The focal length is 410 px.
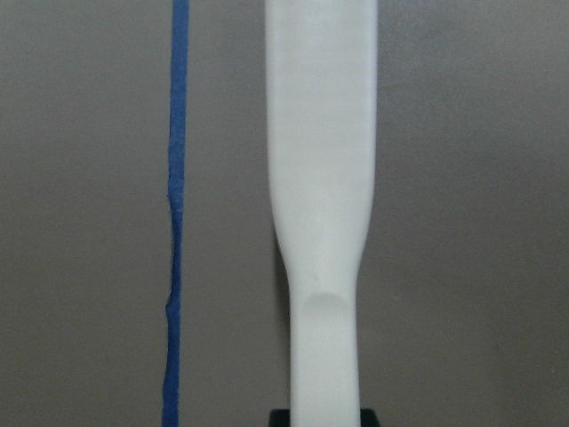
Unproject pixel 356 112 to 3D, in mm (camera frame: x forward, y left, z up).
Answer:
(142, -25, 34)

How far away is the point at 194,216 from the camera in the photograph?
234 mm

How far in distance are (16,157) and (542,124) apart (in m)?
0.297

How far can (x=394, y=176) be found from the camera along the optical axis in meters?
0.217

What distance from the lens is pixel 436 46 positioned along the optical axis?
213 mm

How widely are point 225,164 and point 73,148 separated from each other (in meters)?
0.094

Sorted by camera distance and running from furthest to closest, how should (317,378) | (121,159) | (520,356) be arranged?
(121,159), (520,356), (317,378)

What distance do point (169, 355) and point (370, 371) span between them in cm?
11.4

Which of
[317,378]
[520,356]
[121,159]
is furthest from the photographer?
[121,159]

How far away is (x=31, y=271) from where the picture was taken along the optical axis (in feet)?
0.819

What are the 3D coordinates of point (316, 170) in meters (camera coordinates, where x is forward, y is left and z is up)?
(0.138, -0.011, 0.014)

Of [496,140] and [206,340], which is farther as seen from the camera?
[206,340]

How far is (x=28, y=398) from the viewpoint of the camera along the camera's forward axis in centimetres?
25.1

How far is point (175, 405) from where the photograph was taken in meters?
0.236

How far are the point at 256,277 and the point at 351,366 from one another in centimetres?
10.1

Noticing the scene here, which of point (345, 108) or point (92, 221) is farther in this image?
point (92, 221)

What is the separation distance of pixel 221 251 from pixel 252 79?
97 mm

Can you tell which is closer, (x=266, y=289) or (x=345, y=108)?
(x=345, y=108)

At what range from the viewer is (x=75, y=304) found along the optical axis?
9.67 inches

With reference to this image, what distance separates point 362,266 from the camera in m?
0.220

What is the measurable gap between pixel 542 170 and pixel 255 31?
0.167 metres

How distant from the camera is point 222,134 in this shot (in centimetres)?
23.1

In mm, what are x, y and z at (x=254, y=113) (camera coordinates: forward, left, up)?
(228, 17, 55)
